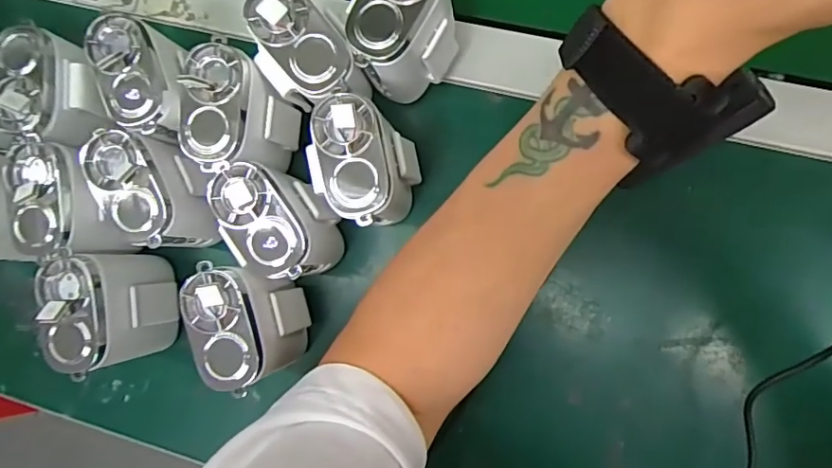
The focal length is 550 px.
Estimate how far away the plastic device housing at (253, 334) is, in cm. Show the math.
Edge pixels: (182, 319), (311, 319)
True size ≈ 7.7 cm
Size in pixels = 311 - 182 = 129 px
Distance from the camera = focal length · true size / size in pixels = 550 · 7.7 / 129 = 32.8 cm
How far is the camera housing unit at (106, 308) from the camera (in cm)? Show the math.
Edge pixels: (35, 316), (179, 316)
True size ≈ 9.0 cm
Size in pixels = 179 - 35 = 144 px
Distance from the camera = focal length · true size / size in pixels = 550 · 9.0 / 144 = 34.4 cm
